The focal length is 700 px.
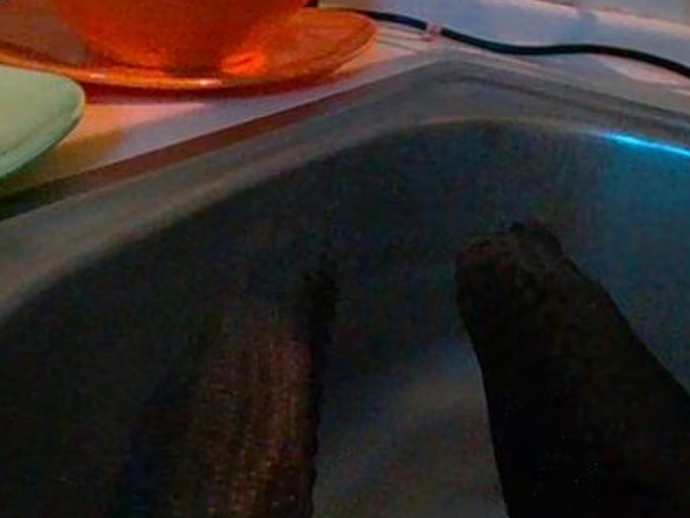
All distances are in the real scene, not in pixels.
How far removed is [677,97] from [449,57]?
13.8cm

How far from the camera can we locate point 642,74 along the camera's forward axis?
1.366 ft

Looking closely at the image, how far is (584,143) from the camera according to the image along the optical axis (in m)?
0.36

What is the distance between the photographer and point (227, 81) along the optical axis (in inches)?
13.34

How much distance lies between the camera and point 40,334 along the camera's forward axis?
19.1cm

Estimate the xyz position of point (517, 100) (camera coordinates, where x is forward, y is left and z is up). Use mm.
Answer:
(381, -96, 89)

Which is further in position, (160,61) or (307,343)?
(160,61)

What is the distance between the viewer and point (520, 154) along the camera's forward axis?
36.9 cm

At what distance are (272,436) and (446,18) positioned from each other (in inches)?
18.17

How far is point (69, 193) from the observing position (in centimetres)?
23.3

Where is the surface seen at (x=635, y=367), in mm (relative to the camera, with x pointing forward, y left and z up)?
(70, -29, -11)

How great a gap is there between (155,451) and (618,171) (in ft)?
1.12

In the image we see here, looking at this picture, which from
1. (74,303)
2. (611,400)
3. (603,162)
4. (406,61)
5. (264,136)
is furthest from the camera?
(406,61)

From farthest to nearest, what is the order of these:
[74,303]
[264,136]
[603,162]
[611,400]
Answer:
[603,162] > [264,136] > [74,303] > [611,400]

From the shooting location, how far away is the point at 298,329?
0.243ft

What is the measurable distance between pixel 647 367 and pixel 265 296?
4.0 centimetres

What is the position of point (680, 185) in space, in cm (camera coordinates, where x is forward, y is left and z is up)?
(34.5, -16.9, 3.7)

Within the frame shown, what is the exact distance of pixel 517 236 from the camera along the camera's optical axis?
0.10 meters

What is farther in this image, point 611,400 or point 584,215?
point 584,215

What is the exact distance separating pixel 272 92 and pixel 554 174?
0.16 metres

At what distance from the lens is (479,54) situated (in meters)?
0.46

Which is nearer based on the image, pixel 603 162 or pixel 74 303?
pixel 74 303

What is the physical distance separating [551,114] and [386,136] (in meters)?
0.10
